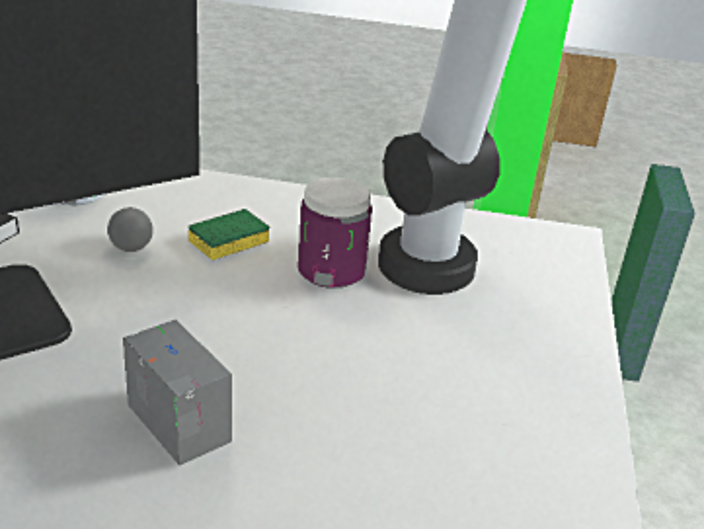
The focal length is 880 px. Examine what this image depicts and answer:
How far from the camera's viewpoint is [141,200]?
4.120 feet

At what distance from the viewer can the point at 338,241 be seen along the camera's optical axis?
1.059 metres

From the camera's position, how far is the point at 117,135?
972mm

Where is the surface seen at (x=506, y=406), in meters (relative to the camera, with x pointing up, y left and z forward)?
(-0.151, -0.164, 0.932)

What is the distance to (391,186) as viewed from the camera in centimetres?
108.5

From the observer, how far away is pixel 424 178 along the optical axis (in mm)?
1028

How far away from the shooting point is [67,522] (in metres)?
0.755

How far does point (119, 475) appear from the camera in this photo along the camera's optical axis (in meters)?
0.806

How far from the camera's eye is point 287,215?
125.1cm

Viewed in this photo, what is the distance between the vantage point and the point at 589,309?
1106mm
